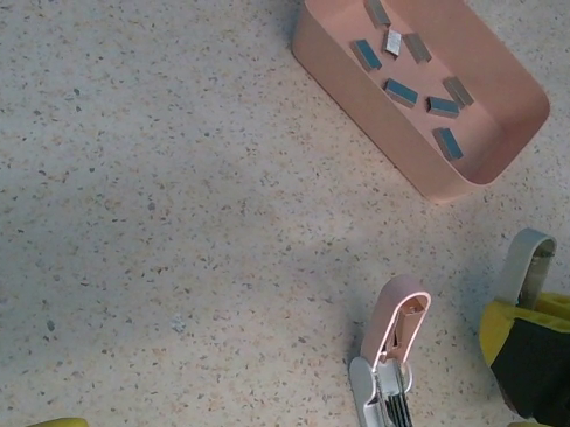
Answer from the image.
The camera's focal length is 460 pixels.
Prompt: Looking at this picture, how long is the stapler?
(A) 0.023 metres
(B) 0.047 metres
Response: B

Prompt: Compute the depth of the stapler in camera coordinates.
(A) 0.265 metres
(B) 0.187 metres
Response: A

